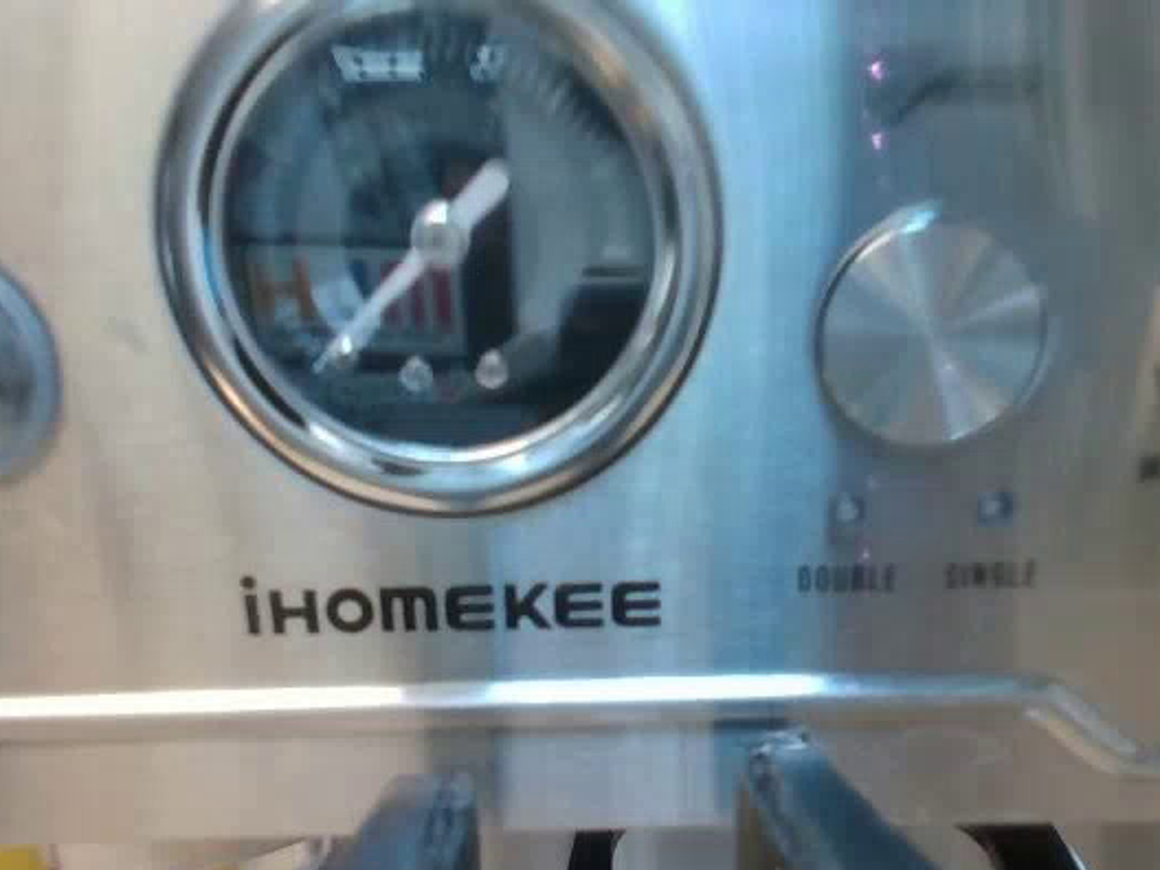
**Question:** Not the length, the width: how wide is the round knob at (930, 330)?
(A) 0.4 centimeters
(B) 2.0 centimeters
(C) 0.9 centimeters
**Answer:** B

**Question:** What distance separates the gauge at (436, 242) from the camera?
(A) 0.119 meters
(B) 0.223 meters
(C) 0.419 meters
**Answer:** A

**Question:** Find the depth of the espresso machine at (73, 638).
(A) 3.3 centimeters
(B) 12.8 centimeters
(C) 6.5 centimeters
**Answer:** B

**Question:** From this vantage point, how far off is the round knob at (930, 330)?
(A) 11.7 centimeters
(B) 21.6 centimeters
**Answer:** A

